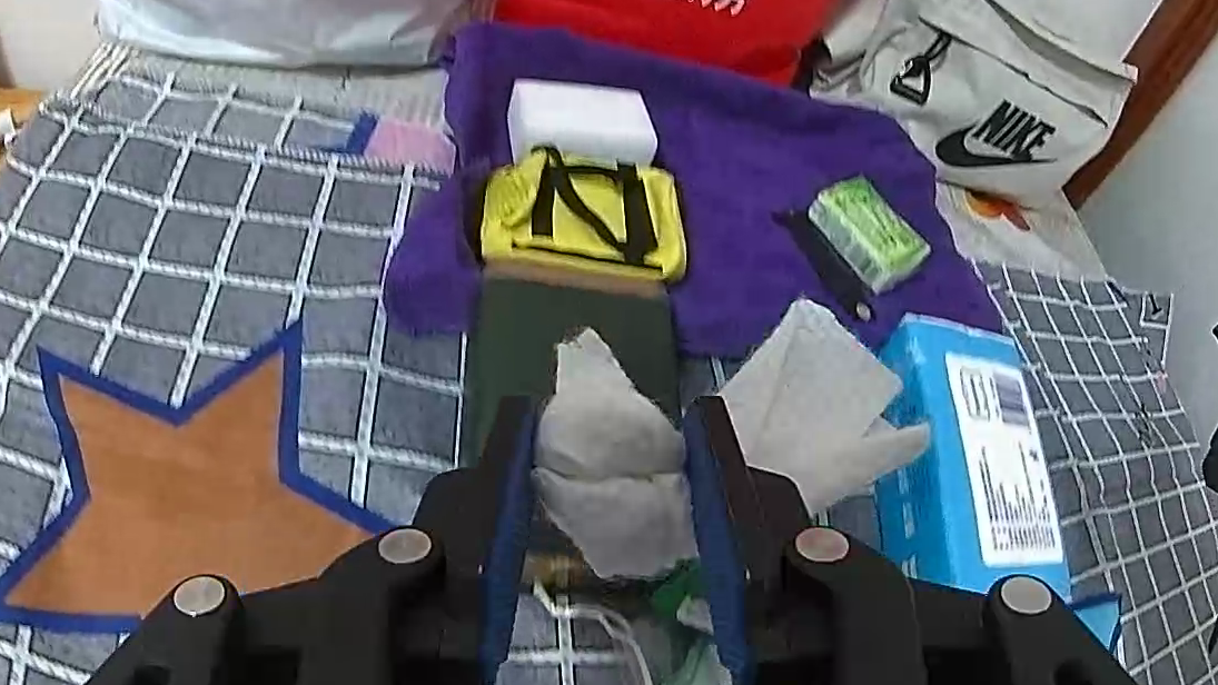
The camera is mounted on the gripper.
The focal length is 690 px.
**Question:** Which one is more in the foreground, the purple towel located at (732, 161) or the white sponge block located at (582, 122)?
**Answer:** The white sponge block

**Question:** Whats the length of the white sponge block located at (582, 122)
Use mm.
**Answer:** Around 86 millimetres

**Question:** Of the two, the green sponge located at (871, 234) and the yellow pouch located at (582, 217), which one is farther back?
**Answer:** The green sponge

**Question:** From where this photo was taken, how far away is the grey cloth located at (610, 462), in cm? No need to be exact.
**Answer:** Around 11 centimetres

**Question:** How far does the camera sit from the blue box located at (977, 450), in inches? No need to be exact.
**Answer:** Around 11 inches

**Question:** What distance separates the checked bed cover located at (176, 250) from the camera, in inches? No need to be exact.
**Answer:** Around 11 inches

